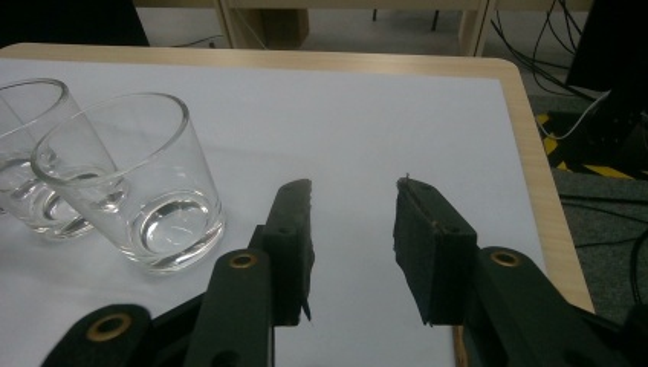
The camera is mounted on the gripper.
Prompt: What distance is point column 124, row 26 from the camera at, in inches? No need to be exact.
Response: around 53 inches

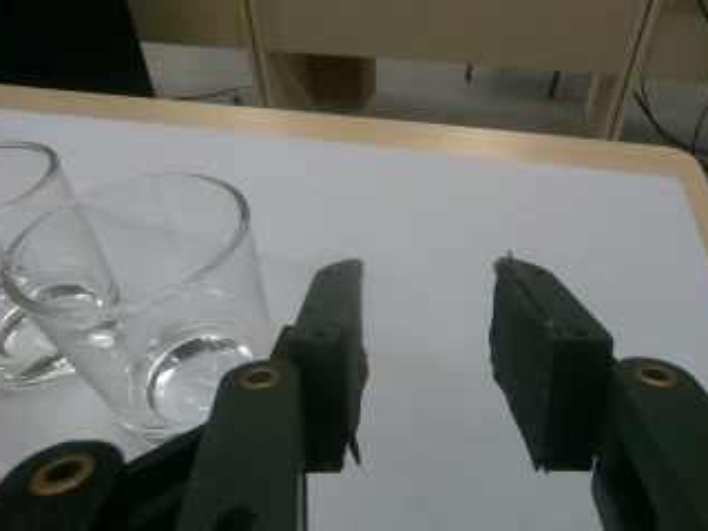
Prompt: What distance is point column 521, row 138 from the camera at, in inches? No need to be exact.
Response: around 16 inches

